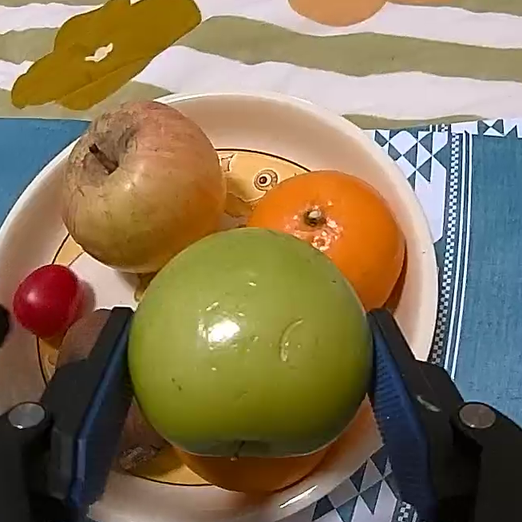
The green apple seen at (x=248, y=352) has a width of 5.0 centimeters.
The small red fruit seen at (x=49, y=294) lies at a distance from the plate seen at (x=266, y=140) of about 12.6 centimeters.
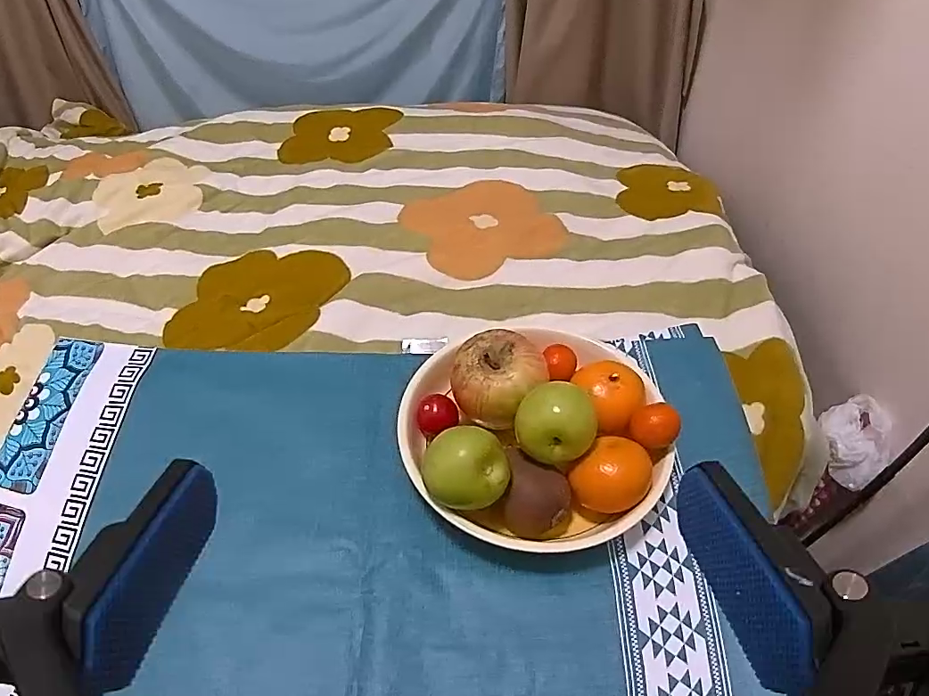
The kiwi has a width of 4.1 centimeters.
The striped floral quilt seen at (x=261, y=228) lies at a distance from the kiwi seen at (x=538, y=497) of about 77.4 centimeters.
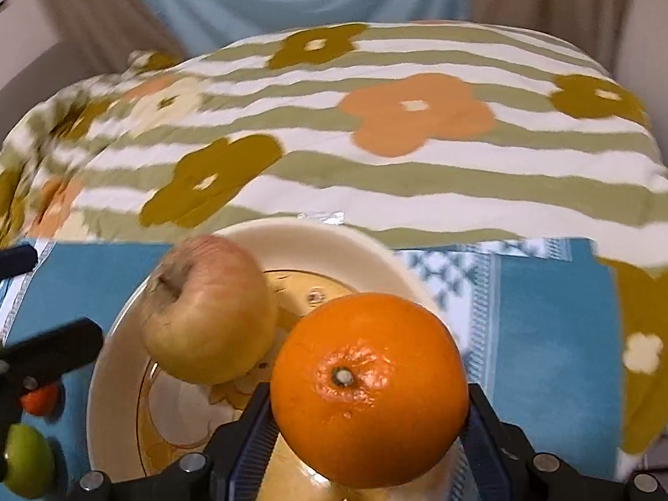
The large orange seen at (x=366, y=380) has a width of 5.7 centimeters.
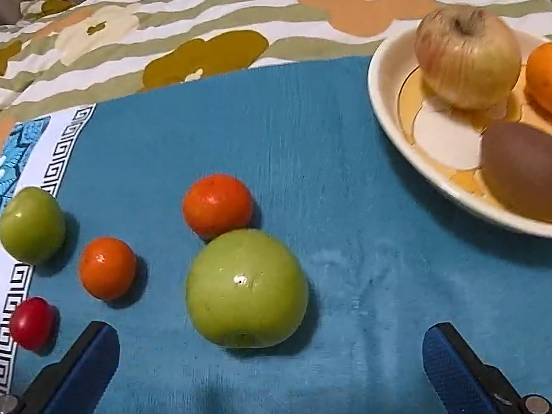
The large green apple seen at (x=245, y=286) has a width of 5.2 centimeters.
